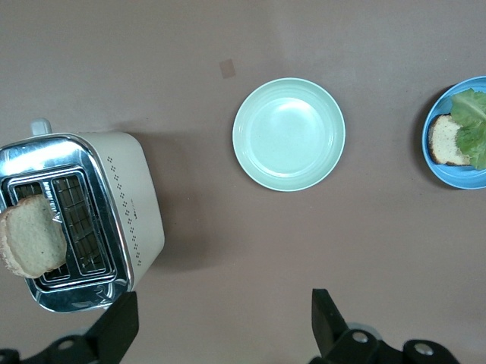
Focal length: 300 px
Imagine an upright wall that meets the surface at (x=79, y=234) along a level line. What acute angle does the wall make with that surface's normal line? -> ~66°
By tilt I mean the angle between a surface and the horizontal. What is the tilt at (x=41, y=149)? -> ~6°
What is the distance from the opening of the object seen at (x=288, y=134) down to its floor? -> ~0.6 inches
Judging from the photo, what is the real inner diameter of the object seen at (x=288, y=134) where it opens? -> ~7.3 inches
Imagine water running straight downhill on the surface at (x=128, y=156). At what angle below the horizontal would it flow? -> ~89°
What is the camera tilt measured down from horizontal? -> ~80°
